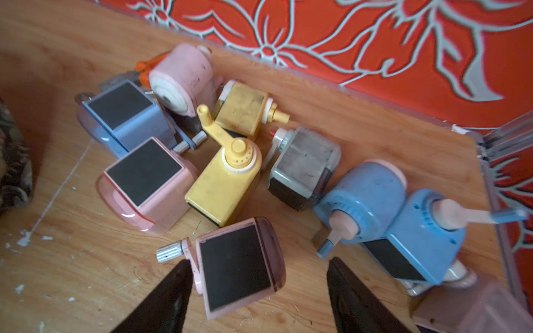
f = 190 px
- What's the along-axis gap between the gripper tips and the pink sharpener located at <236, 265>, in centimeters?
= 3.0
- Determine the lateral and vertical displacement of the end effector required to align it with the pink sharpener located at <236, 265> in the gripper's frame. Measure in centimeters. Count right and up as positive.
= [-1.9, -3.7]
